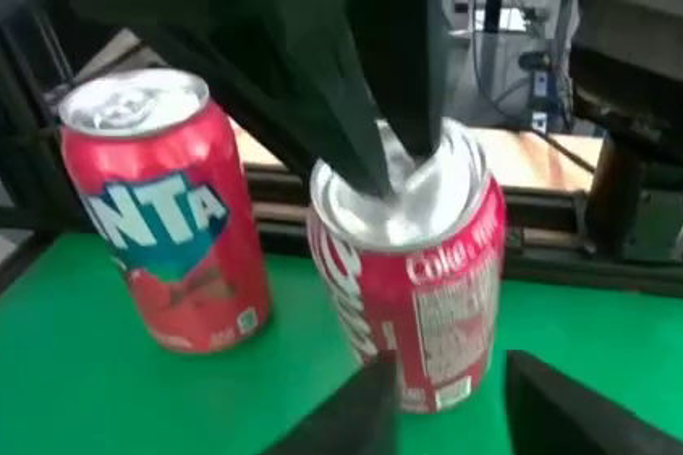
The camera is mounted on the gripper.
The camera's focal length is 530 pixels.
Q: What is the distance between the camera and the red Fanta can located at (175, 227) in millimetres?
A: 207
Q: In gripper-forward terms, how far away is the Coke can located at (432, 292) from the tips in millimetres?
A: 50
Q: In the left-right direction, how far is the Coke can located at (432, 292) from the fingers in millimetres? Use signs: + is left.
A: +5
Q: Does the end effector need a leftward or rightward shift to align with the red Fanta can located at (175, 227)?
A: left
